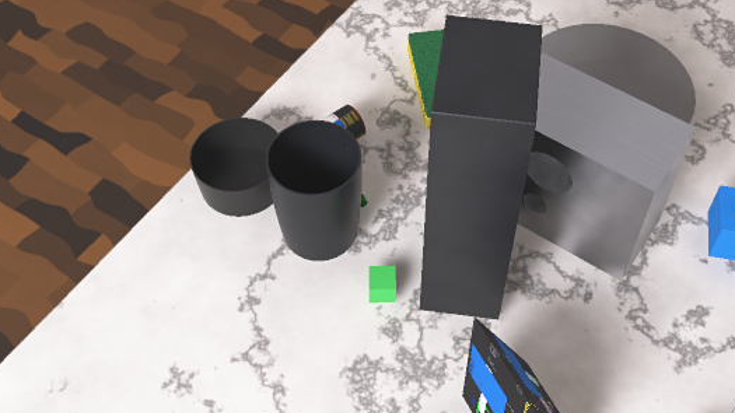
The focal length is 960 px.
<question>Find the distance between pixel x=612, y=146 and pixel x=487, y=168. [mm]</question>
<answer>150</answer>
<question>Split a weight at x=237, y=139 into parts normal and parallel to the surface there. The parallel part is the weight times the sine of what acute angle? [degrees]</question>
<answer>85</answer>
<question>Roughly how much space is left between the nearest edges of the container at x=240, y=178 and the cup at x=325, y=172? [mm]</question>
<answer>11</answer>
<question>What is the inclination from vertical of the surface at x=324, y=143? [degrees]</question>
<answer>1</answer>
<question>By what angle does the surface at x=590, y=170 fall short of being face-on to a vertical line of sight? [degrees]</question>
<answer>90</answer>
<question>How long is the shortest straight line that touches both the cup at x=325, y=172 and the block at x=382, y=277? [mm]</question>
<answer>32</answer>
